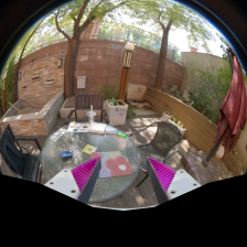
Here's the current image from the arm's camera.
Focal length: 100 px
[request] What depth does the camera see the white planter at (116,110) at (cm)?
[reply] ~210cm
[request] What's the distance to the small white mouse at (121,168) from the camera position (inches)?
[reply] ~23in
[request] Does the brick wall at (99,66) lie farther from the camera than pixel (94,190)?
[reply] yes
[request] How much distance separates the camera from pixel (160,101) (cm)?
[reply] ~319cm
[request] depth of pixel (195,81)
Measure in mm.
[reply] ~3357mm
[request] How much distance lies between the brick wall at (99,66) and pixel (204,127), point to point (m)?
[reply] ~3.80m
